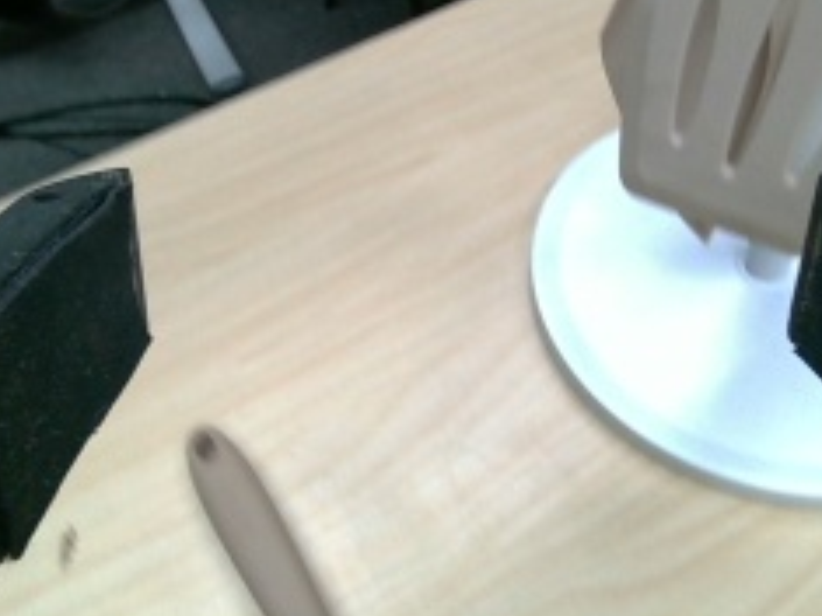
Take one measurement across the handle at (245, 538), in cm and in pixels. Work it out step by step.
Physical span ≈ 2.4 cm
Endpoints: (224, 550), (282, 518)
Apparent span = sqrt((282 - 224)^2 + (550 - 518)^2) = 66 px
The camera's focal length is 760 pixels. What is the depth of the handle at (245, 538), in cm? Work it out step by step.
Depth = focal length * physical span / apparent span = 760 * 2.4 / 66 = 27.6 cm
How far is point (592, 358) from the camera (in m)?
0.323
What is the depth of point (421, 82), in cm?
46.8
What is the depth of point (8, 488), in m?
0.069
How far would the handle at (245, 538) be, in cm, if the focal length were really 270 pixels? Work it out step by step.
Depth = focal length * physical span / apparent span = 270 * 2.4 / 66 = 9.8 cm
